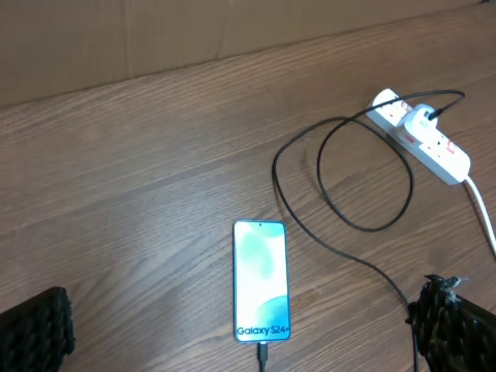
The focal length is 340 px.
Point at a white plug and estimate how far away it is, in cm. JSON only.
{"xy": [404, 122], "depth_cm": 54.5}
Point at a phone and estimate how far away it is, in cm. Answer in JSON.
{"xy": [261, 311], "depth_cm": 44.5}
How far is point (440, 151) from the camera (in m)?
0.576
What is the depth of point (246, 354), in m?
0.432
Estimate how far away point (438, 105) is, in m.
0.643
